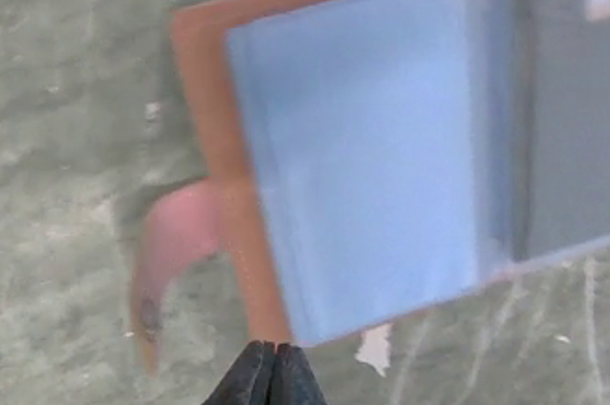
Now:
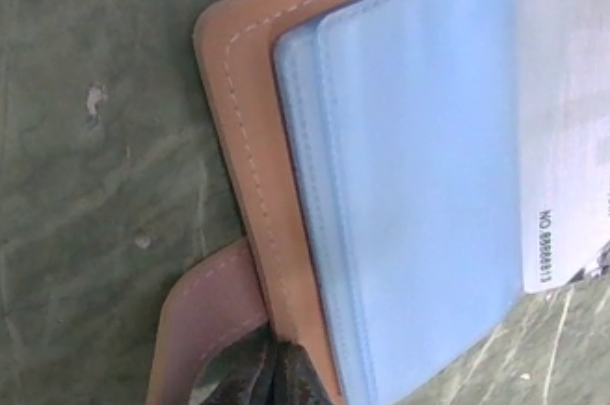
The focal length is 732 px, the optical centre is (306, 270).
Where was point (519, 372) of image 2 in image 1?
[555, 334]
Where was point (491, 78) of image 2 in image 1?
[428, 81]
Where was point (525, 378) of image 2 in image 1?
[563, 340]
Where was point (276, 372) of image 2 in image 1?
on the gripper
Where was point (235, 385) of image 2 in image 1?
on the gripper
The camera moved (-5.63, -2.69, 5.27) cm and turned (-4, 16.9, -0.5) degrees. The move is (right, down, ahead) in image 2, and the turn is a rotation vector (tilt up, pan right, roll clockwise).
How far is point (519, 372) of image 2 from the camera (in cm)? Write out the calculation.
Same point in image 1: (555, 334)
Lens distortion: small
With the camera's turn undone = (555, 334) rotated by (4, -16.9, 0.5) degrees = (329, 281)
Parallax in x = 329 - 519 = -190 px
Pixels from centre = 329 - 306 = 23 px
Depth = (focal length × move right - pixels from centre × move ahead) / parallax = (732 × (-5.63) - 23 × 5.27) / (-190) = (-4121.16 - 121.21) / (-190) = -4242.37 / (-190) = 22.3 cm
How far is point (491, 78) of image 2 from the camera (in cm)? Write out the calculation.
Same point in image 1: (428, 81)
Lens distortion: small
With the camera's turn undone = (428, 81) rotated by (4, -16.9, 0.5) degrees = (213, 26)
Parallax in x = 213 - 491 = -278 px
Pixels from centre = 213 - 306 = -93 px
Depth = (focal length × move right - pixels from centre × move ahead) / parallax = (732 × (-5.63) - (-93) × 5.27) / (-278) = (-4121.16 - (-490.11)) / (-278) = -3631.05 / (-278) = 13.1 cm
